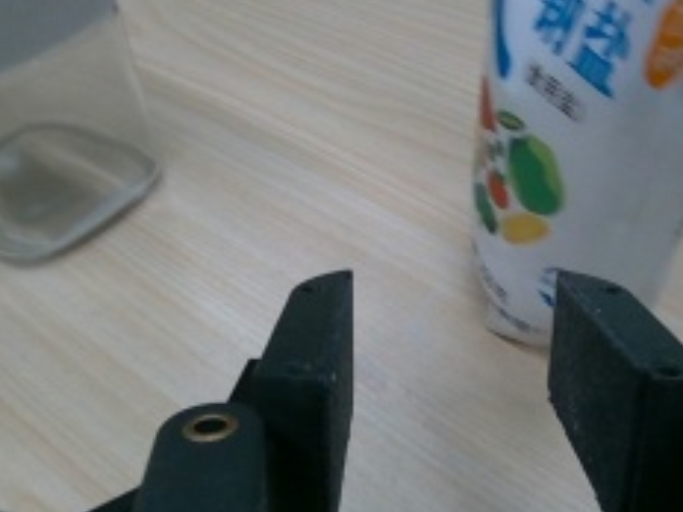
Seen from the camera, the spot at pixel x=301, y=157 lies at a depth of 260 mm.
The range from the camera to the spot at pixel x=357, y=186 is 247 mm.
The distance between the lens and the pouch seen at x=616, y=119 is 118 mm.
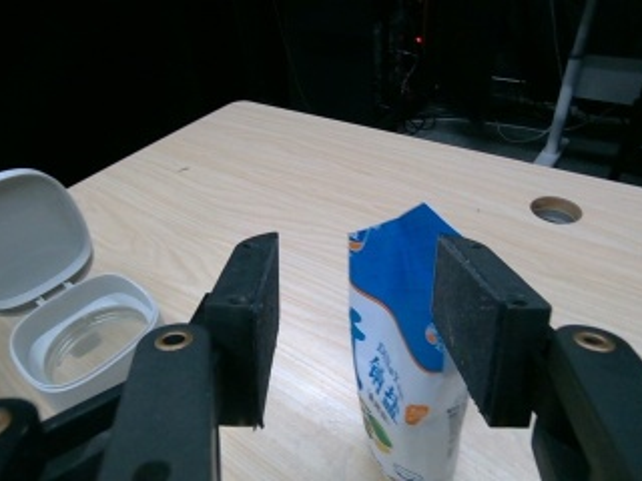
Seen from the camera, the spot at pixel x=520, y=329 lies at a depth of 71 mm.
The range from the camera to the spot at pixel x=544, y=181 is 498 mm.
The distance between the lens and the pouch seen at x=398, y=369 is 176 mm.
